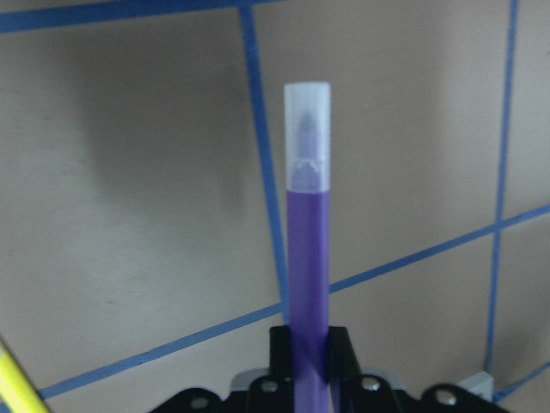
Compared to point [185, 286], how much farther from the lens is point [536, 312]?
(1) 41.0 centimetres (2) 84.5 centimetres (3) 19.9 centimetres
(3) 19.9 centimetres
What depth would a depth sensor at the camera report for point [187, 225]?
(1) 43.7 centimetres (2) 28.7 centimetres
(2) 28.7 centimetres
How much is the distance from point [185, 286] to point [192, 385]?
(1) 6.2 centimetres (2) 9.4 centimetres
(2) 9.4 centimetres
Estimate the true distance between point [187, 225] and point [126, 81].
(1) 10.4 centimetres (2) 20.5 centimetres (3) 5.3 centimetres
(1) 10.4 centimetres
